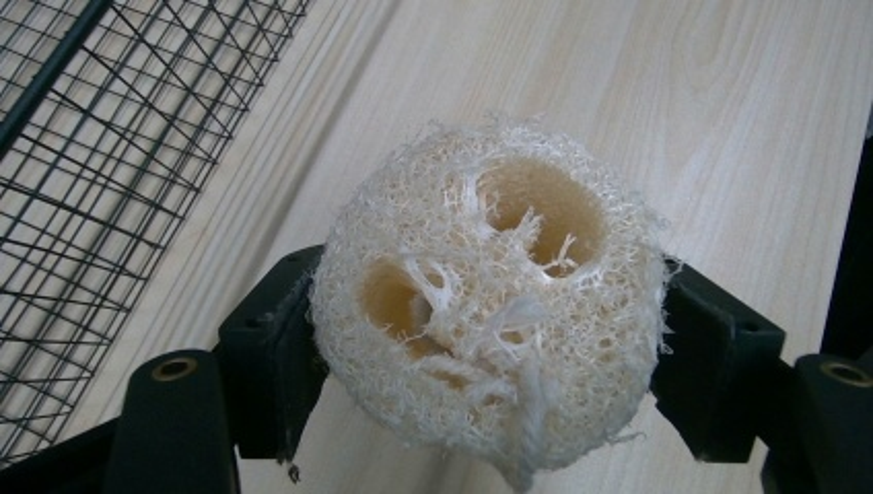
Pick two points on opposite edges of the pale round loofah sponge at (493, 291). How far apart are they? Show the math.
Real size: about 5.7 cm
Endpoints: (336, 221), (653, 363)
Apparent size = sqrt((653 - 336)^2 + (363 - 221)^2) = 347 px
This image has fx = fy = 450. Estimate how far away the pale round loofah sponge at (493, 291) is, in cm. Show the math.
Depth = focal length * real size / apparent size = 450 * 5.7 / 347 = 7.4 cm
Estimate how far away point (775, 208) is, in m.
0.18
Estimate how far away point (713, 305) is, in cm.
7.3
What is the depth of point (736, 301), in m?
0.07
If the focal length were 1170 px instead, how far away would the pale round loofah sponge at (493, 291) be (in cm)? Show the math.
Depth = focal length * real size / apparent size = 1170 * 5.7 / 347 = 19.2 cm
